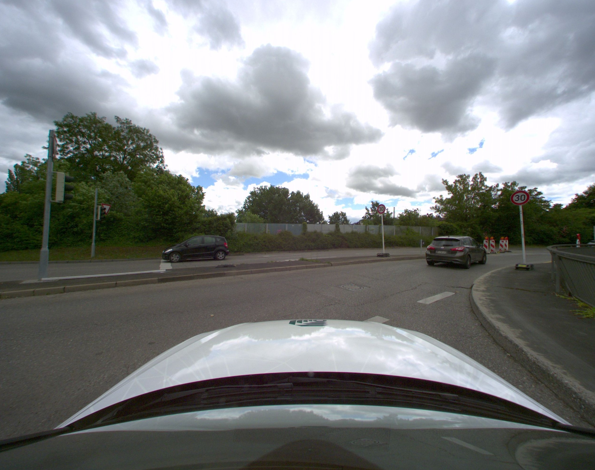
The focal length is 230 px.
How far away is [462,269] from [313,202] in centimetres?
4407

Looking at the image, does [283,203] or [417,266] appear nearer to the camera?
[417,266]

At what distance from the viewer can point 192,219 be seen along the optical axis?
18891mm

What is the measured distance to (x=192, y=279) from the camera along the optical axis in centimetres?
769

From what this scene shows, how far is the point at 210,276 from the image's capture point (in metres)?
8.04

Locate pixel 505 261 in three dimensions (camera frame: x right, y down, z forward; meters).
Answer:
(12.36, 1.55, 13.21)

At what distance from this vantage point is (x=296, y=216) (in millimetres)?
42586

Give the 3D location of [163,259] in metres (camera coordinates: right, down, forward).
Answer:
(-8.96, 1.63, 15.68)

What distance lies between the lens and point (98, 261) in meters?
14.2

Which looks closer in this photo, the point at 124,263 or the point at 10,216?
the point at 124,263

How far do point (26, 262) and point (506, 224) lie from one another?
4853 centimetres

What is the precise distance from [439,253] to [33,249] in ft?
78.2

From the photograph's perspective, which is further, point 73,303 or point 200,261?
point 200,261

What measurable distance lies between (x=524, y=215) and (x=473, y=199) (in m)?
7.25

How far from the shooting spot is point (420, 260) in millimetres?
12944

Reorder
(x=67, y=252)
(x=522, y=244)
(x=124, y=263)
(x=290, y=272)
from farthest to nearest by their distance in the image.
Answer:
(x=522, y=244) → (x=67, y=252) → (x=124, y=263) → (x=290, y=272)

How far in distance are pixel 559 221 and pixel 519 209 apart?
8753 millimetres

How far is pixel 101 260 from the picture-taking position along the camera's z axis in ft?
47.3

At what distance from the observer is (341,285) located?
692 cm

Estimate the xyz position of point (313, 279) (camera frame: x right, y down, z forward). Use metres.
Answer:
(0.56, 1.48, 7.76)

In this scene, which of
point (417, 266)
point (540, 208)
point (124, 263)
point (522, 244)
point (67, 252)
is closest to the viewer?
point (417, 266)

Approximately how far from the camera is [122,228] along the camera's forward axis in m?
17.4

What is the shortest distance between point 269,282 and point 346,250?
642 inches
